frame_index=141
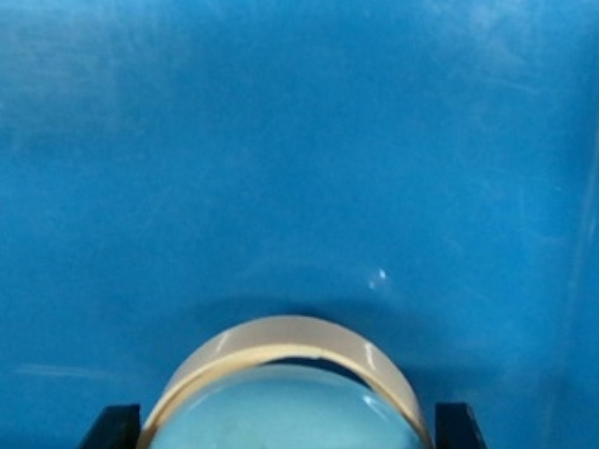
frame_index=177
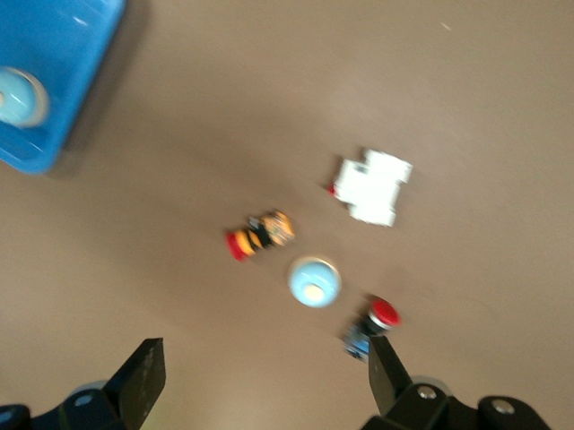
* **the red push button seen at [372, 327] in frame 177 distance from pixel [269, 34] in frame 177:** 364 mm
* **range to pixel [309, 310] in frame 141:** 169 mm
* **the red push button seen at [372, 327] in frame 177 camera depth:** 431 mm
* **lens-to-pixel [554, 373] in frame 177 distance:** 461 mm
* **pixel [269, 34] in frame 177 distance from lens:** 378 mm
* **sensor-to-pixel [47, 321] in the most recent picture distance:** 520 mm
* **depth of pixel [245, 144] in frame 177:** 415 mm
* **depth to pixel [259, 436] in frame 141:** 124 mm
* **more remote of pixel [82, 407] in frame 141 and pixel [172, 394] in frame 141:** pixel [82, 407] in frame 141
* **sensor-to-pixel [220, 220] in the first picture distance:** 165 mm
